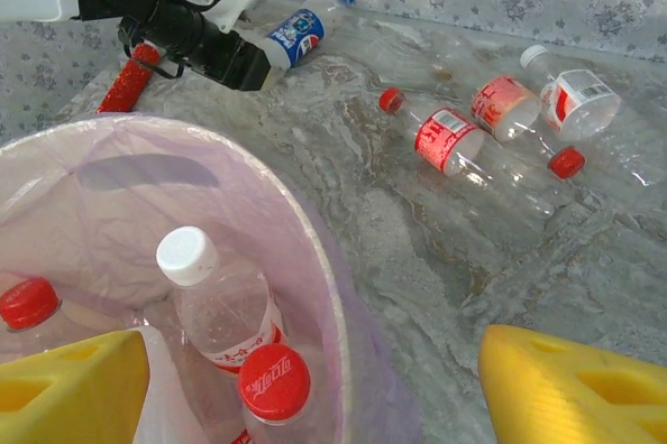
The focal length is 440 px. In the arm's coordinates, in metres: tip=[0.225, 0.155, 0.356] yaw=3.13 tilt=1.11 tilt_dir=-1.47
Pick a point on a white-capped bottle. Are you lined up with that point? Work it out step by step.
White-capped bottle: at (218, 307)
Going straight down, the gripper lands at: (347, 396)
Error right in the image ≈ -0.095 m
Error up in the image ≈ 0.080 m
Image right, in the arm's axes = (cos(yaw), sin(yaw)) = (cos(3.13), sin(3.13)) = (-1.000, 0.012)
Image up, in the arm's axes = (-sin(yaw), cos(yaw)) = (-0.012, -1.000)
Move = error right × image right + error up × image up = -0.095 × (-1.000, 0.012) + 0.080 × (-0.012, -1.000) = (0.094, -0.081) m
New position = tip + move = (0.225, 0.155) + (0.094, -0.081) = (0.319, 0.074) m
Distance to move = √(0.094² + (-0.081)²) = 0.124 m
Lined up (within 0.02 m)? 0.124 ≥ 0.02, so no
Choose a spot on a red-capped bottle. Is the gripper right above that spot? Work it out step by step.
Red-capped bottle: at (274, 380)
Going straight down, the gripper lands at: (347, 396)
Error right in the image ≈ -0.037 m
Error up in the image ≈ 0.018 m
Image right, in the arm's axes = (cos(yaw), sin(yaw)) = (cos(3.13), sin(3.13)) = (-1.000, 0.012)
Image up, in the arm's axes = (-sin(yaw), cos(yaw)) = (-0.012, -1.000)
Move = error right × image right + error up × image up = -0.037 × (-1.000, 0.012) + 0.018 × (-0.012, -1.000) = (0.037, -0.018) m
New position = tip + move = (0.225, 0.155) + (0.037, -0.018) = (0.262, 0.137) m
Distance to move = √(0.037² + (-0.018)²) = 0.041 m
Lined up (within 0.02 m)? 0.041 ≥ 0.02, so no
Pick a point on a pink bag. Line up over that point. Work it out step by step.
Pink bag: at (117, 184)
Going straight down, the gripper lands at: (347, 396)
Error right in the image ≈ -0.138 m
Error up in the image ≈ 0.132 m
Image right, in the arm's axes = (cos(yaw), sin(yaw)) = (cos(3.13), sin(3.13)) = (-1.000, 0.012)
Image up, in the arm's axes = (-sin(yaw), cos(yaw)) = (-0.012, -1.000)
Move = error right × image right + error up × image up = -0.138 × (-1.000, 0.012) + 0.132 × (-0.012, -1.000) = (0.136, -0.134) m
New position = tip + move = (0.225, 0.155) + (0.136, -0.134) = (0.361, 0.021) m
Distance to move = √(0.136² + (-0.134)²) = 0.191 m
Lined up to begin with (within 0.02 m)? 0.191 ≥ 0.02, so no
